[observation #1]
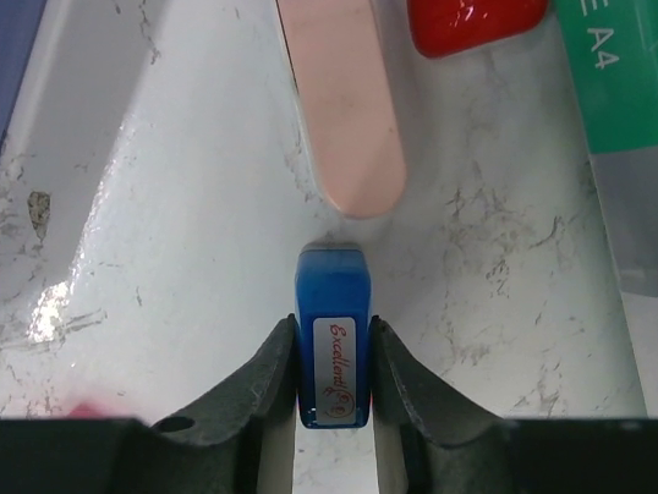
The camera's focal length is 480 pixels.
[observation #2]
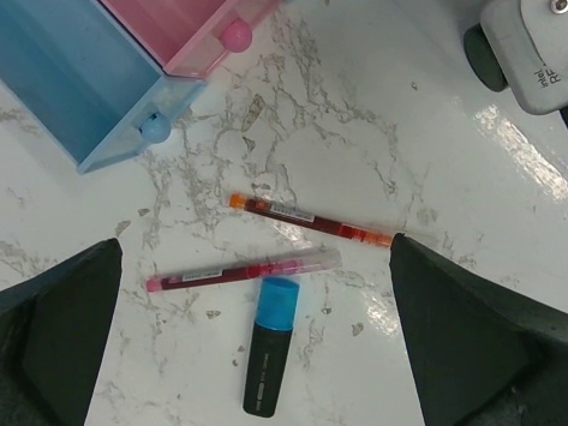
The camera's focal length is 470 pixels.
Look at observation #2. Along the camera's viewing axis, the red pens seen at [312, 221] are 0.318m out.
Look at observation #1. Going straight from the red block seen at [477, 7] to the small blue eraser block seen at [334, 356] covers 0.092m.
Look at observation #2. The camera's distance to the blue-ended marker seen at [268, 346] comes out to 0.332m.
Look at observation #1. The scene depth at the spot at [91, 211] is 0.156m.
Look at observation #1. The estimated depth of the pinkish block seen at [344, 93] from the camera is 0.116m.
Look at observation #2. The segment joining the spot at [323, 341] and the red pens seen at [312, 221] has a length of 0.091m.
